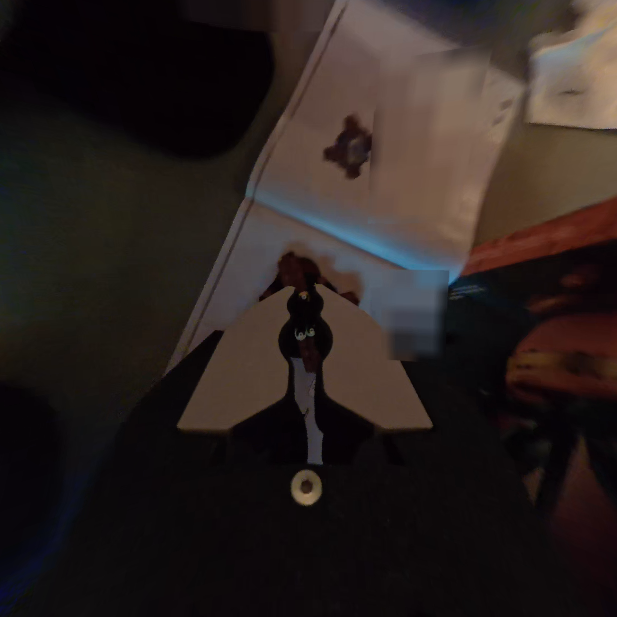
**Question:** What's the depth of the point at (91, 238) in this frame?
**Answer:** about 18.6 cm

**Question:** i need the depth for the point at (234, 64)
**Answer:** about 19.0 cm

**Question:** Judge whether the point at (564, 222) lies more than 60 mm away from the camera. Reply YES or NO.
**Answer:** YES

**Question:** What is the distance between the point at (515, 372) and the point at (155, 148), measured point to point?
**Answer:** about 27.0 cm

